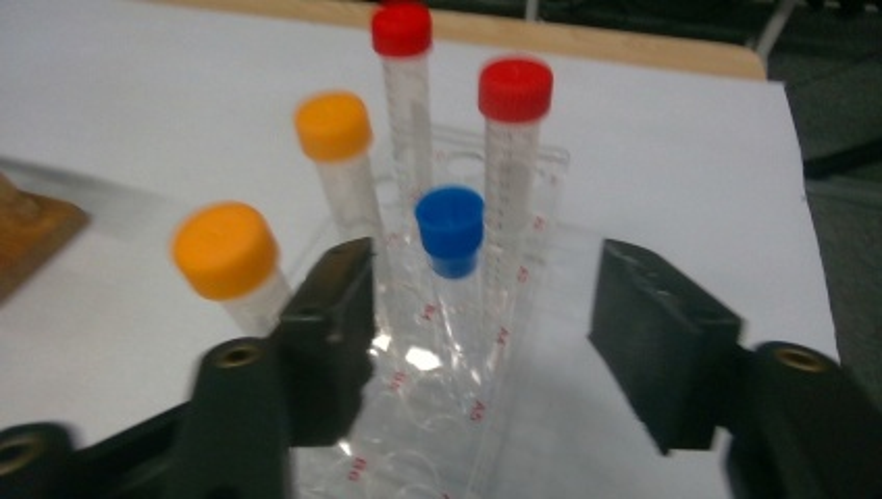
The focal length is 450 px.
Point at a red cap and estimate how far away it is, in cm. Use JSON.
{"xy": [516, 84], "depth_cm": 12.1}
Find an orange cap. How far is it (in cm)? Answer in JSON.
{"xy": [225, 248], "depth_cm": 9.5}
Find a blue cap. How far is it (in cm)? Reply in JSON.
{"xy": [448, 211], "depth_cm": 10.4}
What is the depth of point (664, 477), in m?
0.173
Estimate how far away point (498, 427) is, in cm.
18.8
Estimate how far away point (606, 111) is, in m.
0.321
